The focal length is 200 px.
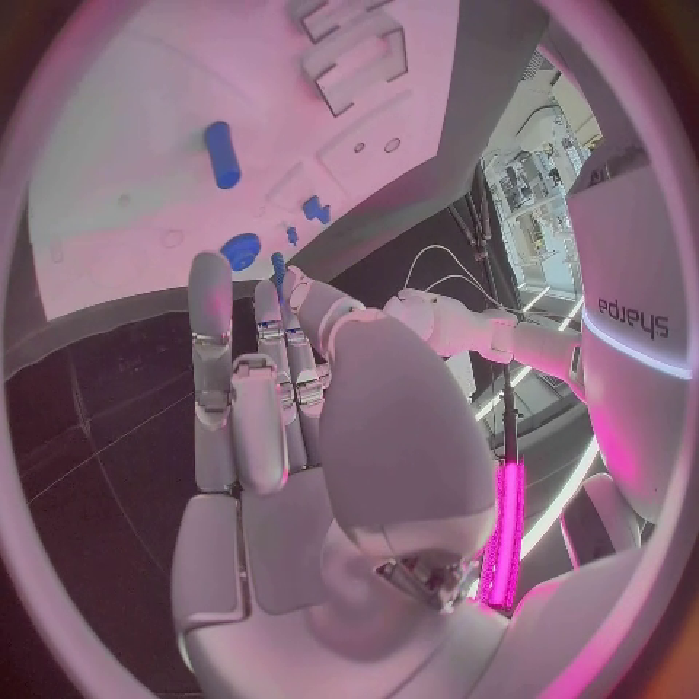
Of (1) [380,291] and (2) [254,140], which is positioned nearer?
(2) [254,140]

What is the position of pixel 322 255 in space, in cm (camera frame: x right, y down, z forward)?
(-5.0, -19.1, 48.0)

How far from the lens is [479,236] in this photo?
57.8cm

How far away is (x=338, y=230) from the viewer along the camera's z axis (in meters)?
0.384

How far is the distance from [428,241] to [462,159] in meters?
0.387

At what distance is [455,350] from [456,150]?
1.006 feet

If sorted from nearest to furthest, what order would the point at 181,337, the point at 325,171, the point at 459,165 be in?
1. the point at 325,171
2. the point at 459,165
3. the point at 181,337

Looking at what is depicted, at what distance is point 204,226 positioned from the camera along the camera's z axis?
0.164m

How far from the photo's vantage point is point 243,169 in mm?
135

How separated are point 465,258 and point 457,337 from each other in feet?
1.533

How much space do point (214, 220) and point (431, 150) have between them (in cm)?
31.5

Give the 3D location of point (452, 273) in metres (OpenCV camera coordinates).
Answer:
(0.439, -0.242, 0.691)

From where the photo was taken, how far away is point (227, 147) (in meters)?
0.083

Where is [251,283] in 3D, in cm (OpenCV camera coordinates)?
(-19.2, -11.0, 37.9)

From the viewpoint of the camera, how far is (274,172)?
159mm

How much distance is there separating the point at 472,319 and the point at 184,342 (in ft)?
3.069

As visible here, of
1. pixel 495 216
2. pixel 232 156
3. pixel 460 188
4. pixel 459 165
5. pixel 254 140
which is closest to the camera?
pixel 232 156

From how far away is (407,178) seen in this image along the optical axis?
0.291 meters

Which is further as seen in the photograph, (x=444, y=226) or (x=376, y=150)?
(x=444, y=226)

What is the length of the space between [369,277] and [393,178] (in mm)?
483

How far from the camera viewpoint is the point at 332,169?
19.4cm

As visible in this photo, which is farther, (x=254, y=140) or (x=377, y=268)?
(x=377, y=268)

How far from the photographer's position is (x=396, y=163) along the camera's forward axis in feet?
0.769
